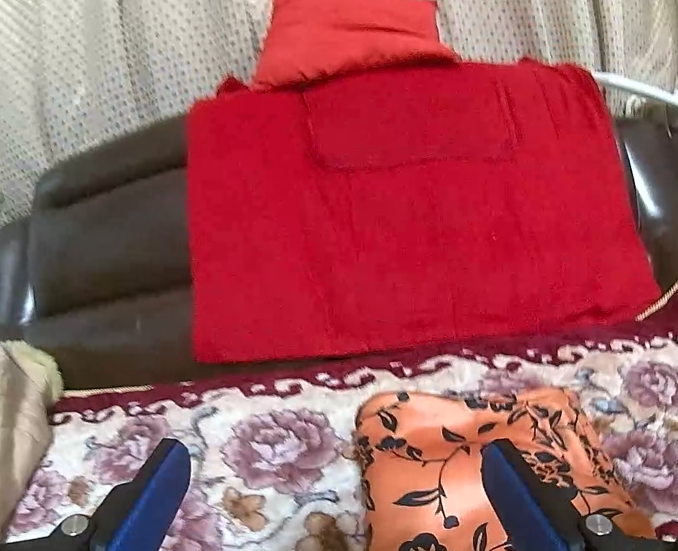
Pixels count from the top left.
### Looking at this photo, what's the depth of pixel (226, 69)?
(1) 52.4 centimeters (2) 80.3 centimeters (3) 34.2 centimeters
(2) 80.3 centimeters

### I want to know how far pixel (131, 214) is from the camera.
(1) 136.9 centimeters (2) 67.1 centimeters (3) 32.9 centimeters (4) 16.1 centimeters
(2) 67.1 centimeters

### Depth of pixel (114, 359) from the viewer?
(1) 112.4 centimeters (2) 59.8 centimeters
(2) 59.8 centimeters

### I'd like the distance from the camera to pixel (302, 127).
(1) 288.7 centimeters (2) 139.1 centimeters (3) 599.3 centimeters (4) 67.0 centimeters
(4) 67.0 centimeters

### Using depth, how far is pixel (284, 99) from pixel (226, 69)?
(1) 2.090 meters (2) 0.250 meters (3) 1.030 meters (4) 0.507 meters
(2) 0.250 meters

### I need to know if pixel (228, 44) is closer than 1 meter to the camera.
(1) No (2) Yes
(2) Yes

